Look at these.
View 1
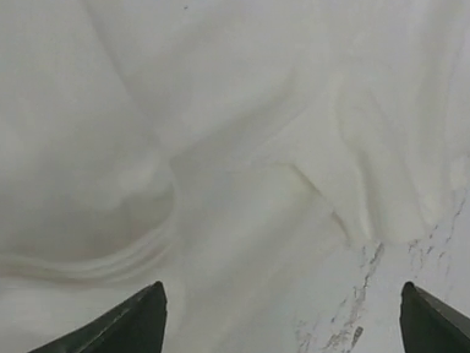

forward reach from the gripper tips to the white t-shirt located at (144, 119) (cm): 9.4
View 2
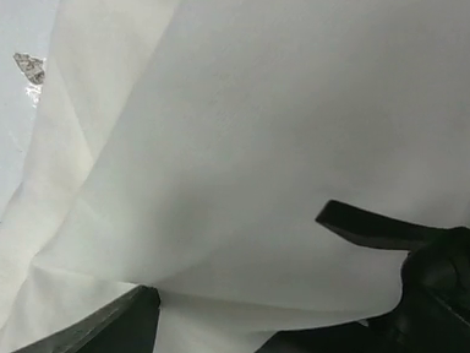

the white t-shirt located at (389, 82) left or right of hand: right
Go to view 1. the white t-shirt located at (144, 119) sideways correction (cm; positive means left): +6.1
